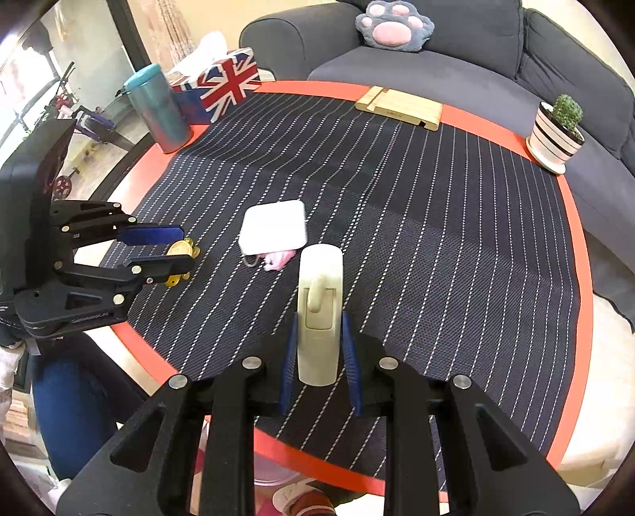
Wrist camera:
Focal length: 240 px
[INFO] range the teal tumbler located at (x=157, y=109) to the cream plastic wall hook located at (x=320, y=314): 382 mm
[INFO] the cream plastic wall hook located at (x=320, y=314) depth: 118 mm
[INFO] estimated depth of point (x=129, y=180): 323 mm
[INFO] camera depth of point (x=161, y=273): 144 mm
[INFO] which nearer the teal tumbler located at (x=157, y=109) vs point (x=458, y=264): point (x=458, y=264)
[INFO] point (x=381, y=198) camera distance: 230 mm
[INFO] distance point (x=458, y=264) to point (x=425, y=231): 43 mm
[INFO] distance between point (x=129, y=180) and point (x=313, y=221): 356 mm
